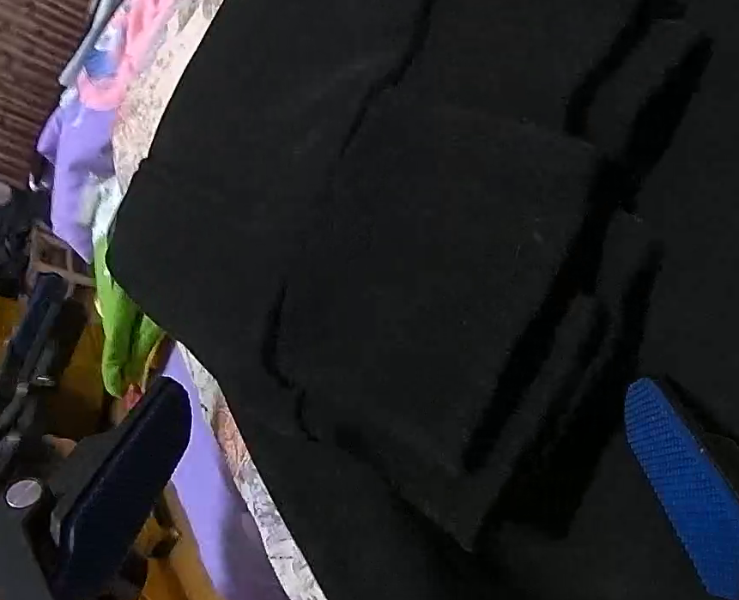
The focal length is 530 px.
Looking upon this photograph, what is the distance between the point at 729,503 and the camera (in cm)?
6.3

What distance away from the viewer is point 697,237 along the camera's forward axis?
10.1cm

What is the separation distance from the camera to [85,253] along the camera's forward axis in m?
0.723

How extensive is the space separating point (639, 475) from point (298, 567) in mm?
141

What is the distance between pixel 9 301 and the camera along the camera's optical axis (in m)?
1.925

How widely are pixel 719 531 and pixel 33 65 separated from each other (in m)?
4.276

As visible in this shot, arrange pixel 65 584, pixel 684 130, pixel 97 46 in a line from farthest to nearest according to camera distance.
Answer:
pixel 97 46, pixel 684 130, pixel 65 584

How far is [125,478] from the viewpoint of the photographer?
0.276 ft

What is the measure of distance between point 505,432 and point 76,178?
0.779 meters

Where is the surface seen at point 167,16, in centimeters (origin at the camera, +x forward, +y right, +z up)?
(43.8, -20.3, 26.8)

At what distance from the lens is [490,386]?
10.3 centimetres

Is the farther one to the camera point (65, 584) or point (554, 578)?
point (554, 578)

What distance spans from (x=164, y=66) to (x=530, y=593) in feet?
1.513

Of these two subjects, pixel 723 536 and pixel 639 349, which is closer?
pixel 723 536

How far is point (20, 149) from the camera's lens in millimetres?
3305

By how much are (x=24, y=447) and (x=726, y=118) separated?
0.882 feet

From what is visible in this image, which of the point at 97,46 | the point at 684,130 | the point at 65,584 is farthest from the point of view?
the point at 97,46

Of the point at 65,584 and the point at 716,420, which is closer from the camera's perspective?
the point at 65,584

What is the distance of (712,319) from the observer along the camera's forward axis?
9.6 centimetres

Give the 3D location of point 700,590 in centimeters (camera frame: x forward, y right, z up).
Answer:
(8.6, 6.9, -6.6)

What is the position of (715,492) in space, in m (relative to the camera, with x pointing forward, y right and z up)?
(0.068, 0.054, -0.033)

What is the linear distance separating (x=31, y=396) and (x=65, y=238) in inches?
25.62

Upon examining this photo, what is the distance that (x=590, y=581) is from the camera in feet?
0.342
